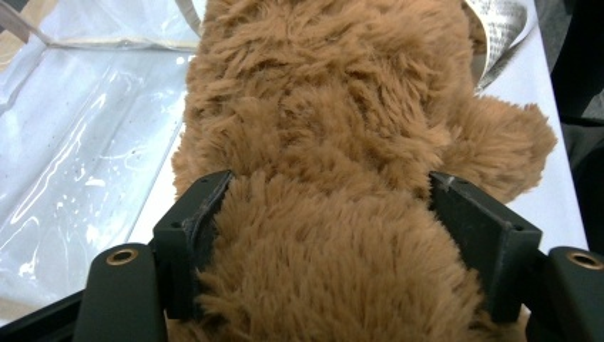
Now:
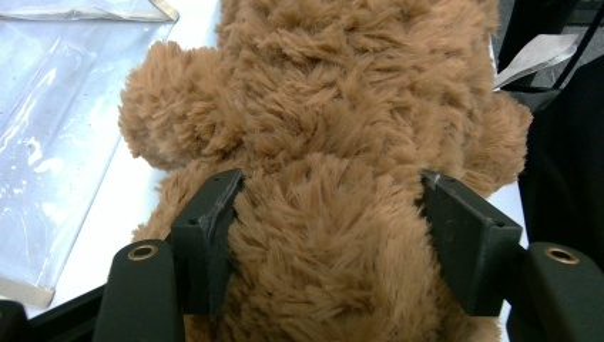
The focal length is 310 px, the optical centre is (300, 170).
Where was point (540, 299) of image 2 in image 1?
on the gripper
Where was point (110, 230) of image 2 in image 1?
hidden
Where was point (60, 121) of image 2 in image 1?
[106, 147]
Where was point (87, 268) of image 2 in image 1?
hidden
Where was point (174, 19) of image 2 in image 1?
hidden
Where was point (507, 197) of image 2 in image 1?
hidden
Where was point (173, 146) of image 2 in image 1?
hidden
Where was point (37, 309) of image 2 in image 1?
hidden
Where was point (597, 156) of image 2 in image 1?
out of view
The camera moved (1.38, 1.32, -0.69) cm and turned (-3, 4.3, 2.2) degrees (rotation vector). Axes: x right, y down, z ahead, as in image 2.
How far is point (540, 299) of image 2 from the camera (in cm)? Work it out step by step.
Match in image 1: it moves with the camera, so can't triangulate
Depth by eye ~ 5.5 cm
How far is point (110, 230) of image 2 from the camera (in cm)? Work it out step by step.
Match in image 1: hidden, so can't triangulate
Depth by eye ~ 20.2 cm
